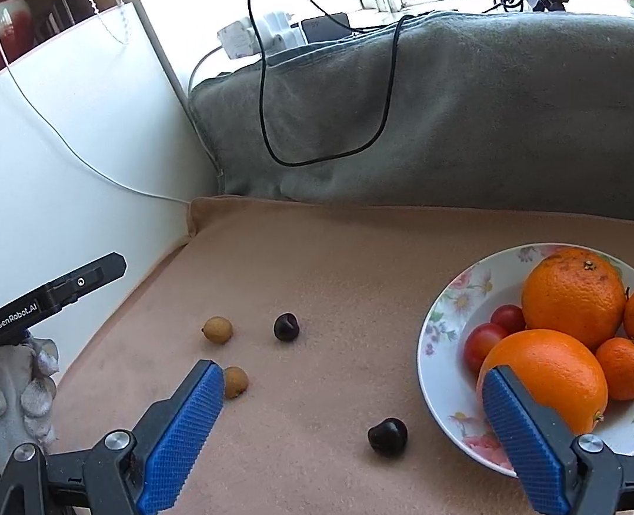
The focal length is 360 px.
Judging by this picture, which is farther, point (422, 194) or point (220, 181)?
point (220, 181)

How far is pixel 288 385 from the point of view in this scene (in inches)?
11.03

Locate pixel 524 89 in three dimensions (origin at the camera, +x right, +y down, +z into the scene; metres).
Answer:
(0.153, -0.129, 0.219)

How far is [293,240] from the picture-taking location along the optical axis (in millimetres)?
436

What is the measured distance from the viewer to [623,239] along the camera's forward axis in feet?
0.75

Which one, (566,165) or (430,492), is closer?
(430,492)

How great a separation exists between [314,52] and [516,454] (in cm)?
35.0

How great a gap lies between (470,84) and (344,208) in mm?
222

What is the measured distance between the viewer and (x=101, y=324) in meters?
0.46

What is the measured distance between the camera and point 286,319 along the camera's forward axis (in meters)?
0.32

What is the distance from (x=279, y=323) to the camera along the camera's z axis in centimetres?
31.6

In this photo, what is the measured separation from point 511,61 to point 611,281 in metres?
0.17

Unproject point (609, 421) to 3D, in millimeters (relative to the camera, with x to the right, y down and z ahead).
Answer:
(166, 95, 141)

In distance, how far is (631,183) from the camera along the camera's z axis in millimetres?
211

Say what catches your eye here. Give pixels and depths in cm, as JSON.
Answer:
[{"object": "floral plate", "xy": [440, 321], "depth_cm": 23.8}]

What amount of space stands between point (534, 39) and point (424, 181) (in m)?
0.17

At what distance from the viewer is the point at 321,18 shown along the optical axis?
1.205 ft

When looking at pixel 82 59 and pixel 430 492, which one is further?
pixel 82 59
